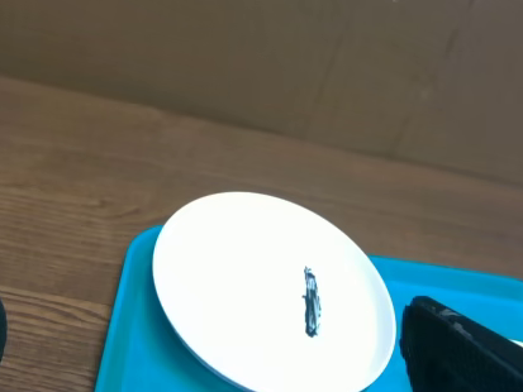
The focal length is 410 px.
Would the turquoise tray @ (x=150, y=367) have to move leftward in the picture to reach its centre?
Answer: No.
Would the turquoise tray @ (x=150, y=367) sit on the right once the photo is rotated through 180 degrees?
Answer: Yes.
